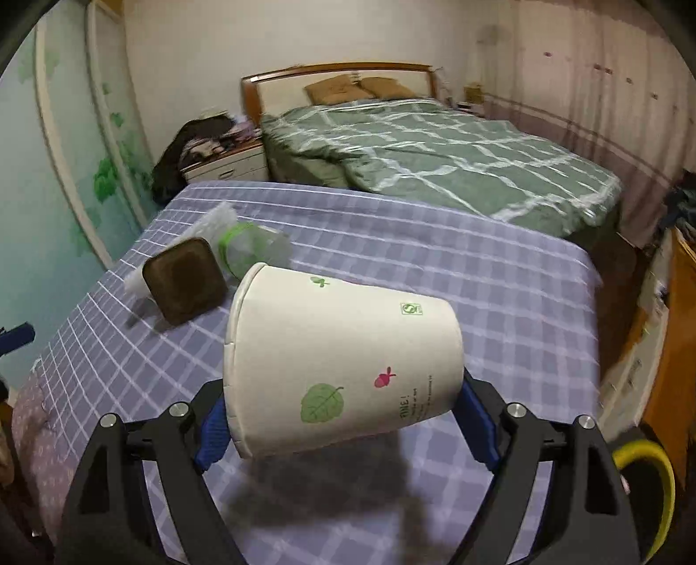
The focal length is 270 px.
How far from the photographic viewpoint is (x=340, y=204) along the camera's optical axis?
31.6 centimetres

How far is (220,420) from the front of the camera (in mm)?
73

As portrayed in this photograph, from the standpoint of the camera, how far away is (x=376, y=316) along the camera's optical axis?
0.092 m

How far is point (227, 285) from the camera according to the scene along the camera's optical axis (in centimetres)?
25.4

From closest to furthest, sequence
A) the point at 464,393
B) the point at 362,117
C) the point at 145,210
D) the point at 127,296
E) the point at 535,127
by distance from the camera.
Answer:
the point at 464,393 < the point at 127,296 < the point at 145,210 < the point at 362,117 < the point at 535,127

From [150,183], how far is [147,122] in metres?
0.536

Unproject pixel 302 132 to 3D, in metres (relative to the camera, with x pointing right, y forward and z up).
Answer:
(-0.267, 1.411, 0.887)

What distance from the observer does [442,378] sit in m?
0.088

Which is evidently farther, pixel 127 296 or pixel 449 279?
pixel 127 296

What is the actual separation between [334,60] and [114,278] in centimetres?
243.0

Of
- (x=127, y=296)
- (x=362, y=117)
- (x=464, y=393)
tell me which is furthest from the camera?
(x=362, y=117)

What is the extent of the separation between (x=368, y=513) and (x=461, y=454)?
6.6 centimetres

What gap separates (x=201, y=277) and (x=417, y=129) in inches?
59.29

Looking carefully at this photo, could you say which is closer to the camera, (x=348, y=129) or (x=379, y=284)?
(x=379, y=284)

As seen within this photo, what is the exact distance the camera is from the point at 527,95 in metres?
1.788

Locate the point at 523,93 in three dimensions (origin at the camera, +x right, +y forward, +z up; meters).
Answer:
(1.780, 1.809, 1.927)

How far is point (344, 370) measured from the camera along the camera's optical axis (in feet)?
0.264

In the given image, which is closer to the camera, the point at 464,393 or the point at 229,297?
the point at 464,393

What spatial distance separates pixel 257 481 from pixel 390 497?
81 millimetres

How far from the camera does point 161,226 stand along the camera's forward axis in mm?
375

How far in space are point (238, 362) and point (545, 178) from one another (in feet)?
3.930

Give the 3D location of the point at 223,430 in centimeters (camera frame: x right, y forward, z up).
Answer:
(-4.0, 7.2, -4.8)

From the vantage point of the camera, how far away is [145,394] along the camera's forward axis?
0.550 ft
